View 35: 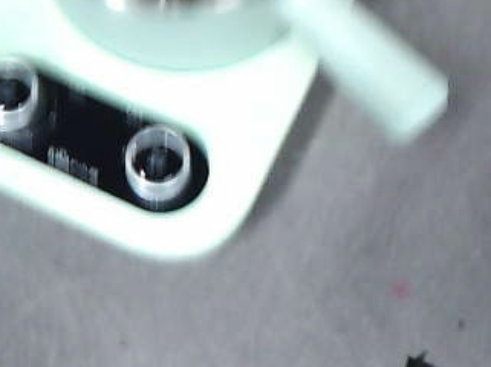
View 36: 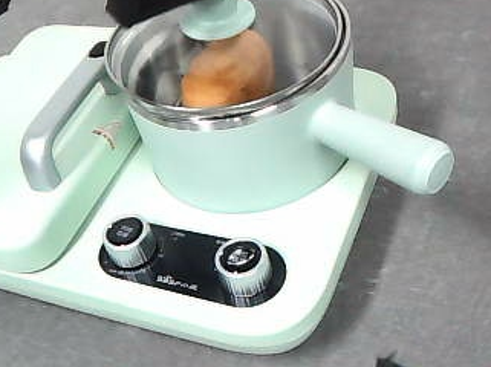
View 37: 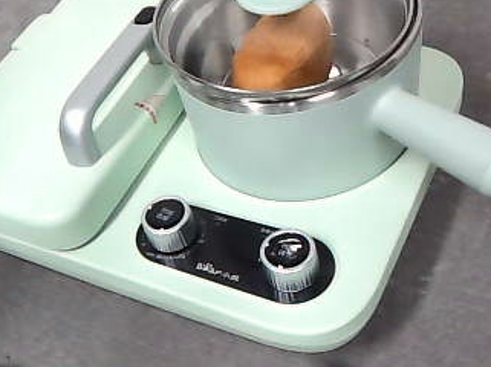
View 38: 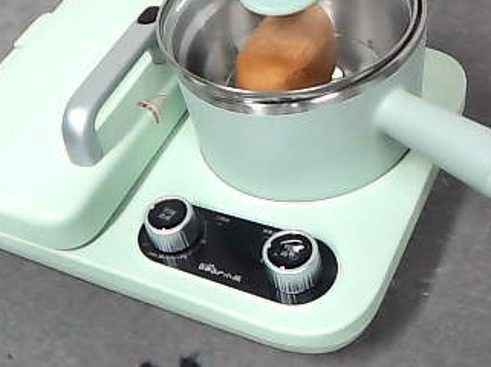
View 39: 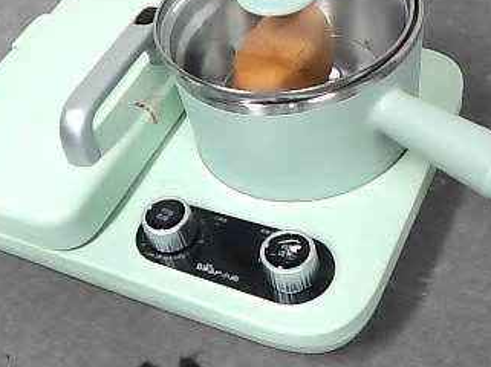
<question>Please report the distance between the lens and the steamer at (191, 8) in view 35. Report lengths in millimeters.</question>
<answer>294</answer>
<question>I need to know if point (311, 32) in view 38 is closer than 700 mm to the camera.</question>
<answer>Yes.</answer>
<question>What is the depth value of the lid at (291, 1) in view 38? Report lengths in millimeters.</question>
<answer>420</answer>
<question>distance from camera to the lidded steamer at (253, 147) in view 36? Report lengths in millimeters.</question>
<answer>432</answer>
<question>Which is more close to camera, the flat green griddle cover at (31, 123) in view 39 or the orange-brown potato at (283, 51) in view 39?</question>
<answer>orange-brown potato</answer>
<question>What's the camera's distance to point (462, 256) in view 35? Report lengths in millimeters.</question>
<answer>414</answer>
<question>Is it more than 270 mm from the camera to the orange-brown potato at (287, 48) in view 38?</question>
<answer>Yes.</answer>
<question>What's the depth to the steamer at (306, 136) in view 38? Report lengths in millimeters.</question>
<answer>407</answer>
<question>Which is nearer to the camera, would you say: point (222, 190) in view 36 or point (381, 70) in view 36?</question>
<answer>point (222, 190) in view 36</answer>
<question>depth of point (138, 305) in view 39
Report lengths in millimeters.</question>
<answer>488</answer>
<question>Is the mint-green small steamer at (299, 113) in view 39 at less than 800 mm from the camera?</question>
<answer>Yes.</answer>
